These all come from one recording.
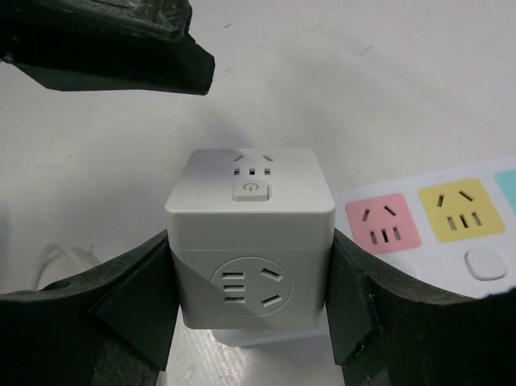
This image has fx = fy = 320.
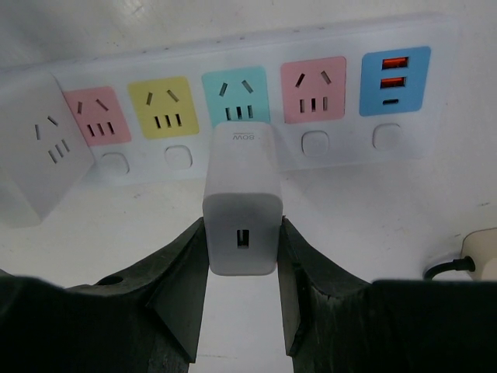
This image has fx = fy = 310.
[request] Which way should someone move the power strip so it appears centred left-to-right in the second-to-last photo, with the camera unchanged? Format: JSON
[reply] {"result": "left"}
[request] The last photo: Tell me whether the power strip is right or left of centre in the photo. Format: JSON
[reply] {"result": "right"}
